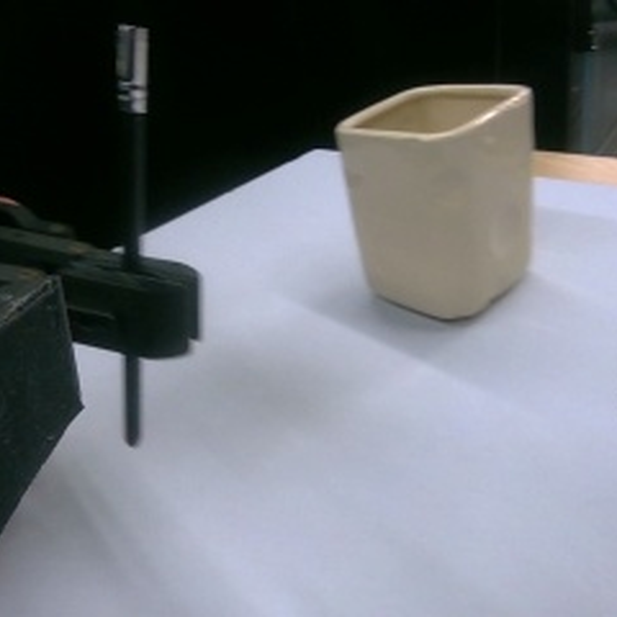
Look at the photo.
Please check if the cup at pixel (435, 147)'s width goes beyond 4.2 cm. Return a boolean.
true
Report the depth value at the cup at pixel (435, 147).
approx. 25.3 cm
